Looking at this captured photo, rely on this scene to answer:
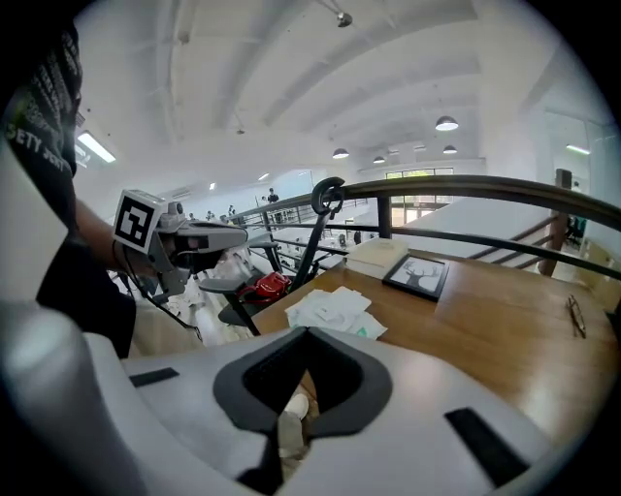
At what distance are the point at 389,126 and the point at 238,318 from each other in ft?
19.842

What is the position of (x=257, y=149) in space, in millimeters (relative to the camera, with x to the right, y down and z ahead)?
(-1598, -3124, 3710)

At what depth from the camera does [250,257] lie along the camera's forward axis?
2699 mm

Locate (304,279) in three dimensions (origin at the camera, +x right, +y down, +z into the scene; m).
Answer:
(-0.029, 0.111, 0.621)

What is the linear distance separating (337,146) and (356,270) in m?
5.881

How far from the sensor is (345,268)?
1.646 feet

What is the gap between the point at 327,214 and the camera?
1.771ft

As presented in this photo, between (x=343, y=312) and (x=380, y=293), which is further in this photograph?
(x=380, y=293)

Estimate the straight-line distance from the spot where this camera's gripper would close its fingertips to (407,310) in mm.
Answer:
285

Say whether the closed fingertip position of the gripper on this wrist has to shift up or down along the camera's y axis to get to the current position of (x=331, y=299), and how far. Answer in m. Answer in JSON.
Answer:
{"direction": "down", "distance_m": 0.050}

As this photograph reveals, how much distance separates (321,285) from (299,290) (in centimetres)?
7.0

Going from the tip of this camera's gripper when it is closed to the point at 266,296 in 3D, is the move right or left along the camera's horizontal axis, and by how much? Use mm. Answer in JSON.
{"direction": "left", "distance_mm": 275}

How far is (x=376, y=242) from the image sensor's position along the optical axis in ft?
1.795

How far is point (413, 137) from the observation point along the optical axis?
3.577m

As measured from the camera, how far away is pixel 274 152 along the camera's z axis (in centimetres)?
396.7

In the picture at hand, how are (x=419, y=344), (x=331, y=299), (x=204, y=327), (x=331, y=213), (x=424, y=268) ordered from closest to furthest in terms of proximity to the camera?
1. (x=419, y=344)
2. (x=331, y=299)
3. (x=424, y=268)
4. (x=331, y=213)
5. (x=204, y=327)

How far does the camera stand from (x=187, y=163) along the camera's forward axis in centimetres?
283.8

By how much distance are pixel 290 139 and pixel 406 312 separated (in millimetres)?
5331

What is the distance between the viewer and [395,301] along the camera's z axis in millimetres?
309

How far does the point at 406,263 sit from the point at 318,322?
0.348 m

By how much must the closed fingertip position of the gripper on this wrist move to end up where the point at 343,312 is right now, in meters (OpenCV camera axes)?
(0.072, 0.063, 0.168)

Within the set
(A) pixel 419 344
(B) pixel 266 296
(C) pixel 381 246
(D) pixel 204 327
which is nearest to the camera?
(A) pixel 419 344

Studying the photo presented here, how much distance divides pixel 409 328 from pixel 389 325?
0.040 meters

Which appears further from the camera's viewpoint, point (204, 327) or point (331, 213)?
point (204, 327)

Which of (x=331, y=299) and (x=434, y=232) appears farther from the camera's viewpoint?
(x=434, y=232)

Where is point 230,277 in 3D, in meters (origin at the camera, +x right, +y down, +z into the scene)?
(-1.381, 0.410, 2.317)

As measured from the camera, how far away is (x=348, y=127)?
375.4cm
